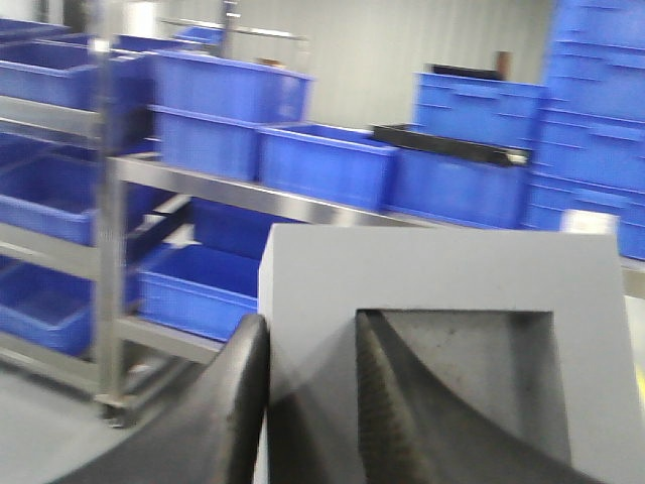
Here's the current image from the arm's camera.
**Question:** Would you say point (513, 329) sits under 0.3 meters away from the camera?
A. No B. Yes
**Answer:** B

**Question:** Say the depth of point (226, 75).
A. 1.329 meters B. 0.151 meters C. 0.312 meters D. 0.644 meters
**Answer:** A

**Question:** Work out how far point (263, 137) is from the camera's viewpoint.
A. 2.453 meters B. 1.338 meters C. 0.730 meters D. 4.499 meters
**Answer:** B

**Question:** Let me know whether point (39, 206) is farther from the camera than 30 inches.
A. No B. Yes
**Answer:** B

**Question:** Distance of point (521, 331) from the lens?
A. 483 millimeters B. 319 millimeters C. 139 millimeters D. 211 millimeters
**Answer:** C

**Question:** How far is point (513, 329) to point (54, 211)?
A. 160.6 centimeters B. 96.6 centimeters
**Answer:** A

